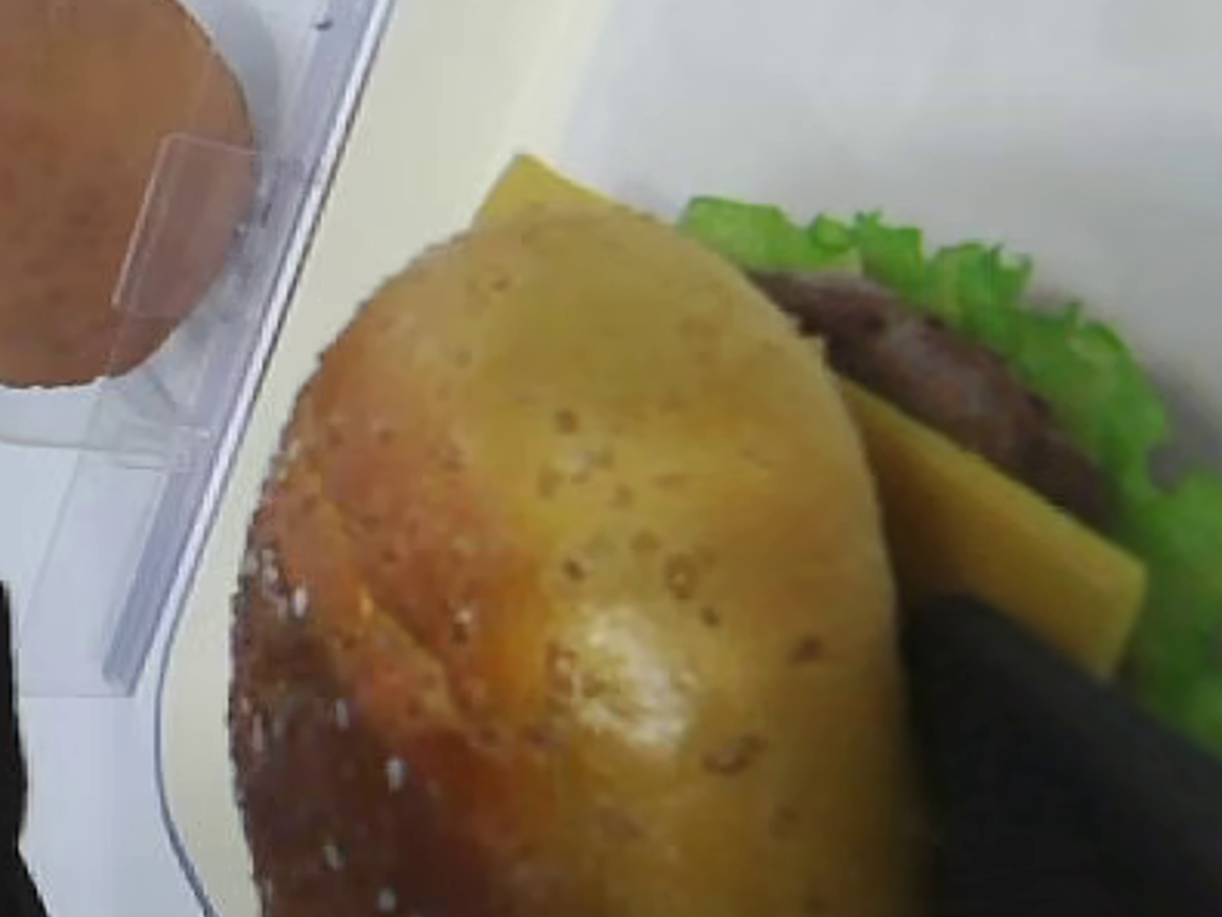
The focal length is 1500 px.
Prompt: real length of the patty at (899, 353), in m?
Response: I make the patty at (899, 353) about 0.036 meters.

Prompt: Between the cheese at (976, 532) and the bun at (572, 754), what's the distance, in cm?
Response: About 4.1 centimeters apart.

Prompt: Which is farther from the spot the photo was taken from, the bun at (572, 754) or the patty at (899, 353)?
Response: It's the patty.

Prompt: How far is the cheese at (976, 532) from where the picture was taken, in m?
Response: I'd estimate 0.120 meters.

